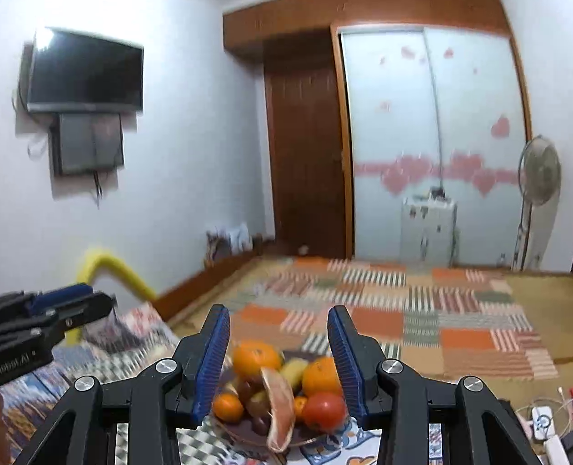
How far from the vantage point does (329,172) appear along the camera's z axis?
2766mm

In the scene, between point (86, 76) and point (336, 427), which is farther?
point (86, 76)

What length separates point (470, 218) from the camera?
1.81 m

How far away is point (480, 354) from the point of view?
1.963 feet

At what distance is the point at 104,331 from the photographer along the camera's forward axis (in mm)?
650

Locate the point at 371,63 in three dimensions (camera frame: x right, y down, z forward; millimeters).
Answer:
(677, -1332, 1848)

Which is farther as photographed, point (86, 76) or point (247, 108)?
point (247, 108)

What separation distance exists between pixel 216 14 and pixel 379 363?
2931 mm

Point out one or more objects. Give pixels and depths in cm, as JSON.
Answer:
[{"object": "peel slice", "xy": [280, 412], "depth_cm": 25.9}, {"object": "dark plate", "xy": [239, 432], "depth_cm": 26.3}]

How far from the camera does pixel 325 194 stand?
2830mm

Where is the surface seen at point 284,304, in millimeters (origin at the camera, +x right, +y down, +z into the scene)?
(-8, 269, 1025)

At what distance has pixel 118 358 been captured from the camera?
0.42 metres

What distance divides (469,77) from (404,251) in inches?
57.69

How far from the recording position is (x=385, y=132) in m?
1.96

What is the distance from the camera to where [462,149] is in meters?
1.74

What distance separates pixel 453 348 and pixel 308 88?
270.9 cm

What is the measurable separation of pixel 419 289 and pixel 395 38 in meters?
1.92

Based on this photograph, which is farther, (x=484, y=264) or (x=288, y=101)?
(x=288, y=101)
